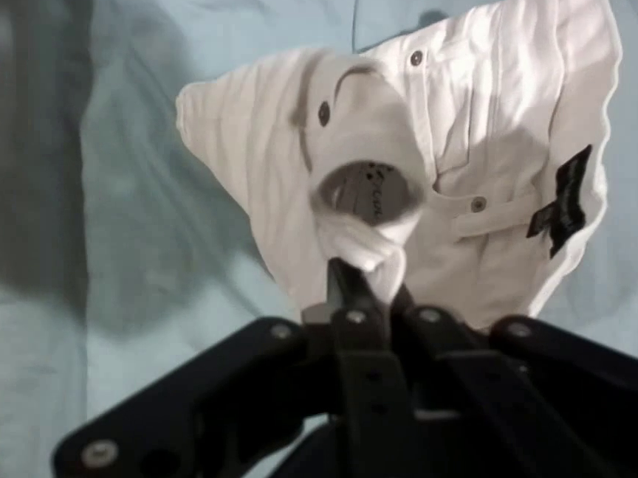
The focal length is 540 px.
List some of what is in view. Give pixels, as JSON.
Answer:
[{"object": "white shorts", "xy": [479, 117]}, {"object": "black label", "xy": [571, 199]}]

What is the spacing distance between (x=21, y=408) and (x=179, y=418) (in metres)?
0.488

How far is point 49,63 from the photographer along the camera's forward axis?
41.7cm

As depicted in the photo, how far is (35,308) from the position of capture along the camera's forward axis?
456 millimetres

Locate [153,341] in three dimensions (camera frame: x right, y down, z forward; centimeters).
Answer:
(-15.6, 9.7, 49.8)

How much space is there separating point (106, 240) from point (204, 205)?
0.094 meters

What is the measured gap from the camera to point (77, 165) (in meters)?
0.448

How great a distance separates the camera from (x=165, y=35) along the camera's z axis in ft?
1.421

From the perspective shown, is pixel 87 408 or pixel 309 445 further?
pixel 87 408

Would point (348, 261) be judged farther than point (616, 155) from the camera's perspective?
No

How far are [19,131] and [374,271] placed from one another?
1.210ft

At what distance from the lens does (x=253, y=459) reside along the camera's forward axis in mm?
114

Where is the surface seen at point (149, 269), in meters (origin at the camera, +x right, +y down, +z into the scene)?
(-0.154, 0.028, 0.481)

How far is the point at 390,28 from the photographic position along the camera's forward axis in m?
0.445

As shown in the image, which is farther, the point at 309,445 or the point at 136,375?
the point at 136,375

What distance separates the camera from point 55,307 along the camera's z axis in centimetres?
46.9

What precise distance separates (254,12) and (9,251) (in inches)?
11.14

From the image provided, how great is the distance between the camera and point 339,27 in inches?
17.41
